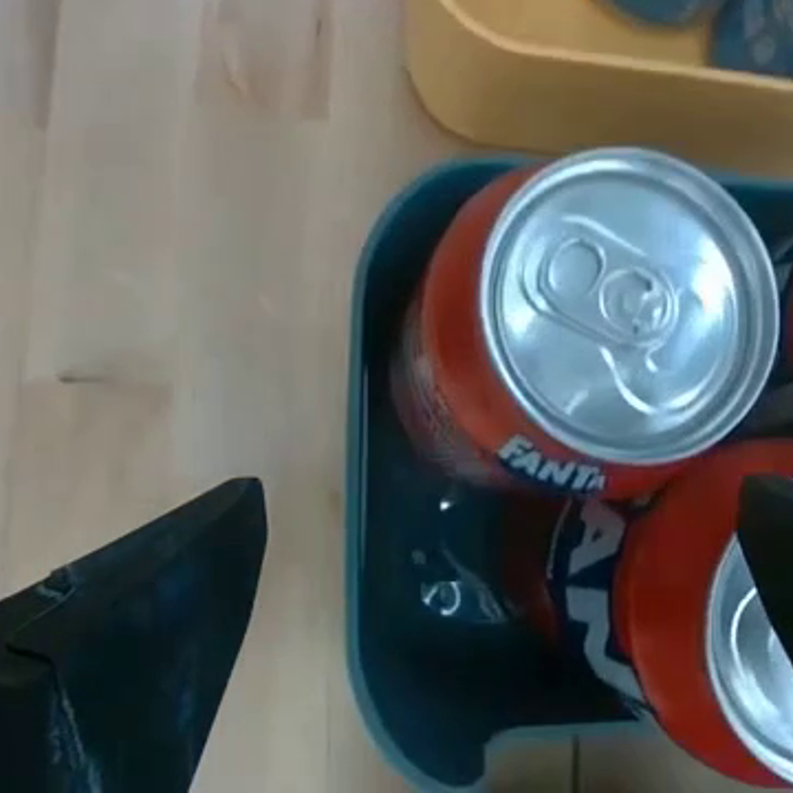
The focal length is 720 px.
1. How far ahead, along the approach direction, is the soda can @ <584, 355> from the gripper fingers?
Approx. 1.7 centimetres
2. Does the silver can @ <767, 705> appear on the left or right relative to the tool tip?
Right
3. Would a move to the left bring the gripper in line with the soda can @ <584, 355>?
Nope
